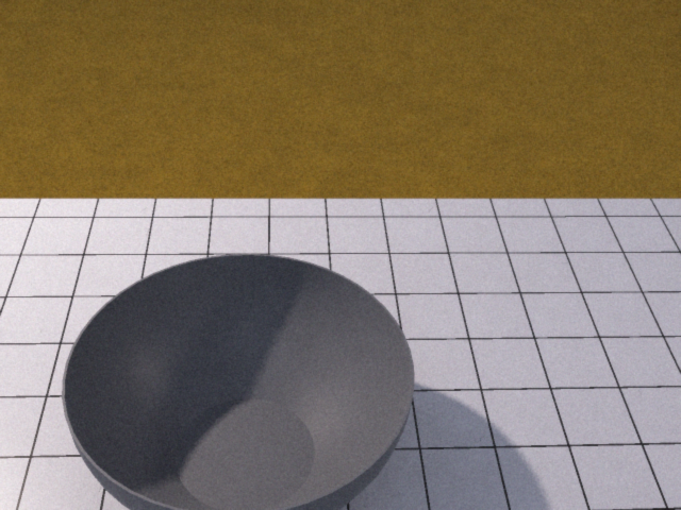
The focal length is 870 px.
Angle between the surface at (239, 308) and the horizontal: 58°
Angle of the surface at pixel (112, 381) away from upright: 32°
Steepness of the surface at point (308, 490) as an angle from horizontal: 35°
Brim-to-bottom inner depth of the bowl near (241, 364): 67 mm
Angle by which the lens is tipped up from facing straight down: 50°
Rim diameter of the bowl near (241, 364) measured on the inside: 163 mm
